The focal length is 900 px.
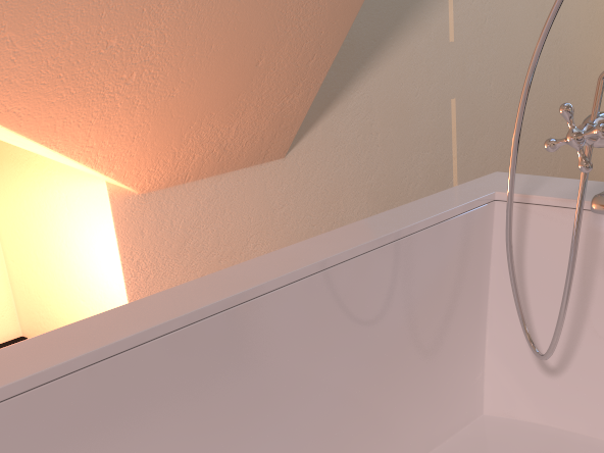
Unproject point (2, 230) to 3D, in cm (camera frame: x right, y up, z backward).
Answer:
(-81, -1, -253)

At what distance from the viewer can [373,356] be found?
4.35 feet

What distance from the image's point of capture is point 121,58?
180 cm

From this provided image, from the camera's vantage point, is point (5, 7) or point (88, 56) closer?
point (5, 7)

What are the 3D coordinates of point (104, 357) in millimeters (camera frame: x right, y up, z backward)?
(-209, -140, -968)

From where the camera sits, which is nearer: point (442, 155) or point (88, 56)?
point (88, 56)

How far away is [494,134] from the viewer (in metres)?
3.36

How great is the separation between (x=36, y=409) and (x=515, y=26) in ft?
9.26

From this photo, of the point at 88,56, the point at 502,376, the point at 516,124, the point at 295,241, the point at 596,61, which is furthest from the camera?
the point at 596,61

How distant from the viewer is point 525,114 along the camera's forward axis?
351 centimetres

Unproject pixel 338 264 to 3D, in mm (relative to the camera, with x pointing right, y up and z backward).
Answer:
(50, -53, -1240)

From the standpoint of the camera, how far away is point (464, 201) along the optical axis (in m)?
1.47

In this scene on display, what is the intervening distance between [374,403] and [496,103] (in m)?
2.21

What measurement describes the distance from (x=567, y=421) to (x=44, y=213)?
146cm

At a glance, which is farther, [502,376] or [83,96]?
[83,96]

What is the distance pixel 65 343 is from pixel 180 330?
0.42 ft

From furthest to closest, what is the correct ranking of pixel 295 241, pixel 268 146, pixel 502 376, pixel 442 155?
pixel 442 155 → pixel 295 241 → pixel 268 146 → pixel 502 376

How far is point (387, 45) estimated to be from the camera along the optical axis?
283 centimetres

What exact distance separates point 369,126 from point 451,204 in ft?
4.53

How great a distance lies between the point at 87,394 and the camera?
958 mm

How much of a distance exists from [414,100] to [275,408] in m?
1.94

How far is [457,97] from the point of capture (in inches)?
124

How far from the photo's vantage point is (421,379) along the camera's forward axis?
1419 millimetres
